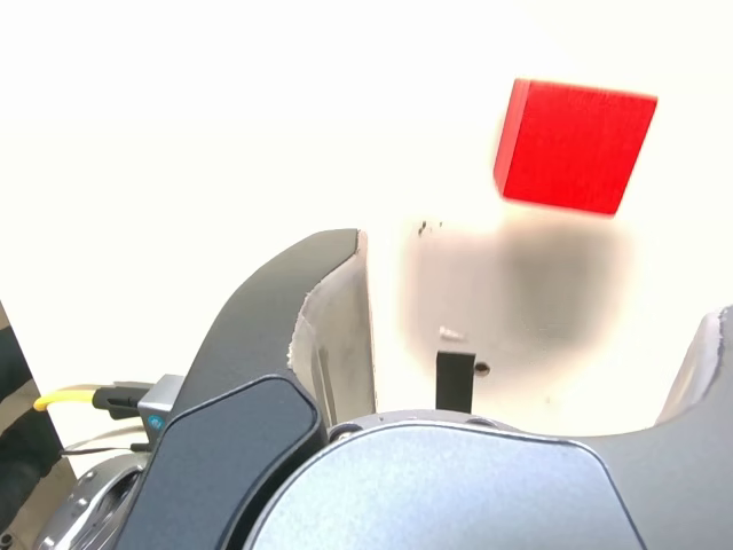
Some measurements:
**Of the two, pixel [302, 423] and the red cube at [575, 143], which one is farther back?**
My answer is the red cube at [575, 143].

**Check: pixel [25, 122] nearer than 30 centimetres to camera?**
Yes.

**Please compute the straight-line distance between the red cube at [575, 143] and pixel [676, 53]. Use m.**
Looks like 0.059 metres.

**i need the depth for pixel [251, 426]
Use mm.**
66 millimetres from the camera.

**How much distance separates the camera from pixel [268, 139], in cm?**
Around 20.7 centimetres.

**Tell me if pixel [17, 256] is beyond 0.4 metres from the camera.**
No.

